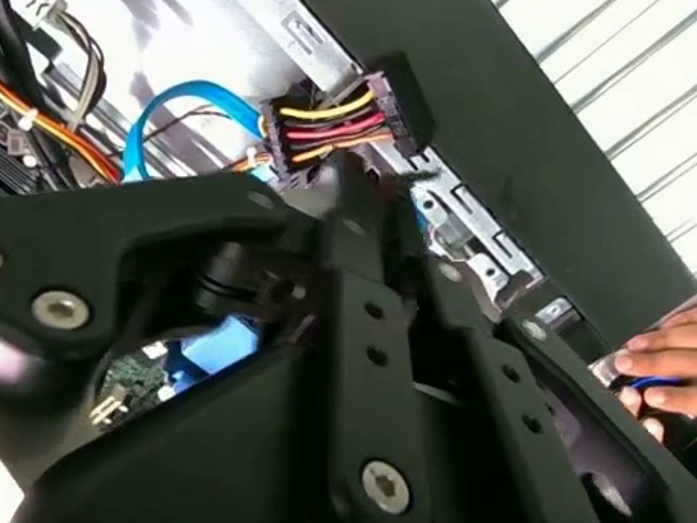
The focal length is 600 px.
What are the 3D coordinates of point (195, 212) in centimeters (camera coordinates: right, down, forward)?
(-2.5, -0.8, 9.8)

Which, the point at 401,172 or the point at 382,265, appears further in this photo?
the point at 401,172

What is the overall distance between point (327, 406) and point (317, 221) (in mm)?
51

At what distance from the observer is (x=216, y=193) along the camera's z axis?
4.13 inches

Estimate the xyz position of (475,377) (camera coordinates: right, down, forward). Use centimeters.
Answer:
(1.9, 1.8, 9.5)

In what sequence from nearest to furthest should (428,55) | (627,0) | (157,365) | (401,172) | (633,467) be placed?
(633,467)
(428,55)
(401,172)
(627,0)
(157,365)

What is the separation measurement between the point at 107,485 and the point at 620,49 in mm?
360

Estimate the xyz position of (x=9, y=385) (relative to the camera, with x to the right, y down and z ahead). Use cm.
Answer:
(-3.7, 1.4, 6.5)

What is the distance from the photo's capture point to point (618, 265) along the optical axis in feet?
0.650

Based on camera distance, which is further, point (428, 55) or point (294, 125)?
point (294, 125)

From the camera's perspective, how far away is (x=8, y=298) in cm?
6.6

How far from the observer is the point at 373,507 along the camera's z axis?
2.46 inches

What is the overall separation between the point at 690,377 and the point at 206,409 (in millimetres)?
415

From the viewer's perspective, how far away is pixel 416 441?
7.4cm

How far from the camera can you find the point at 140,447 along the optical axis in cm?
6.3

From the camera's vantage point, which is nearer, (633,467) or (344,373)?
(344,373)

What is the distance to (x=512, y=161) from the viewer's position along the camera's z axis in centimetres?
17.7

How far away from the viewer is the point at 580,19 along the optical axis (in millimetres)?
328

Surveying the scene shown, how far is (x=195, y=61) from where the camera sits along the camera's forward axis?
32.0 cm

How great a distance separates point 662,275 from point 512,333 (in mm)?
110

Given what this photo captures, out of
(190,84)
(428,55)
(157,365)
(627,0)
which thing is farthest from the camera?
(157,365)

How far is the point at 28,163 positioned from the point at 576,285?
0.278 metres
